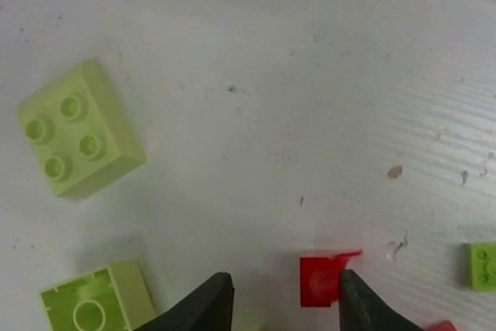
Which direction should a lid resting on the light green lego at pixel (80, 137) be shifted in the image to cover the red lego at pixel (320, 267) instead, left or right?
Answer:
right
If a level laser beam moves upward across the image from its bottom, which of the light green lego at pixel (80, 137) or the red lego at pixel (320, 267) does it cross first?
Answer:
the red lego
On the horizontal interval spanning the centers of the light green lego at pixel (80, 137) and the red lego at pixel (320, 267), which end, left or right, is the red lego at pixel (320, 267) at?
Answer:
right
